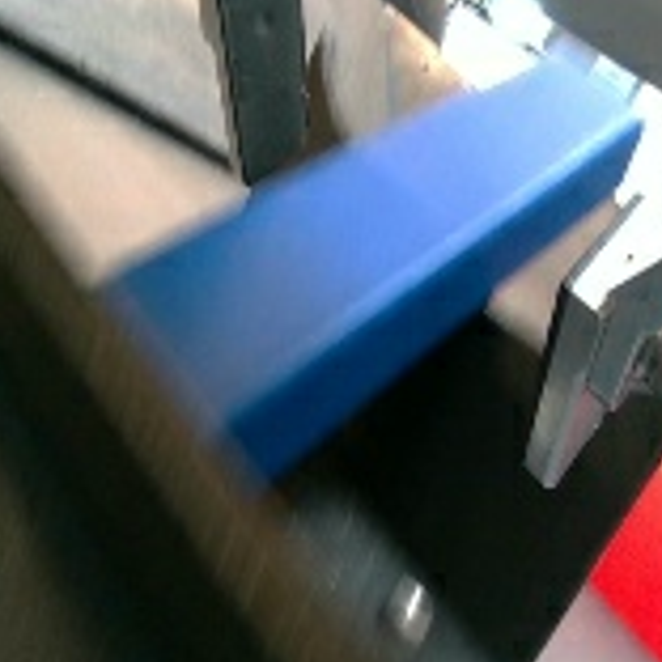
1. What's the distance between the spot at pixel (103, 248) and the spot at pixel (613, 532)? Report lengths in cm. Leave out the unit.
15.5
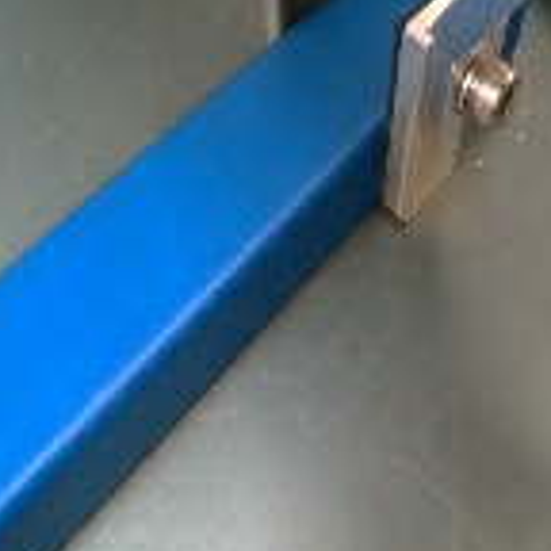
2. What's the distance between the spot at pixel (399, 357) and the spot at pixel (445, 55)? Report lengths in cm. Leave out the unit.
4.7
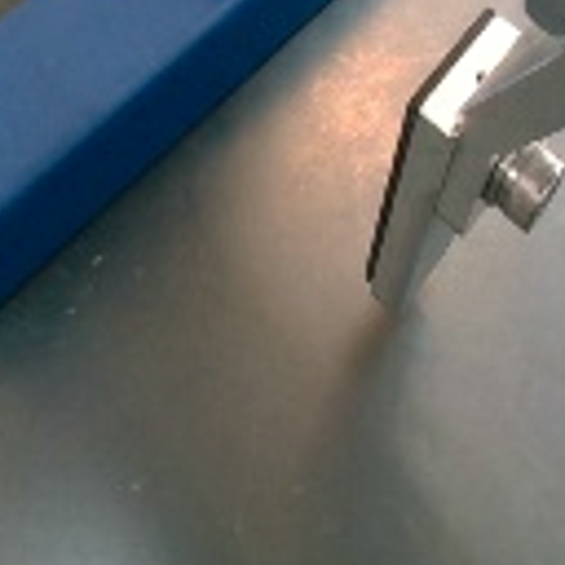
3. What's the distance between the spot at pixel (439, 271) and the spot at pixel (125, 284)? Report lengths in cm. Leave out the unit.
6.4
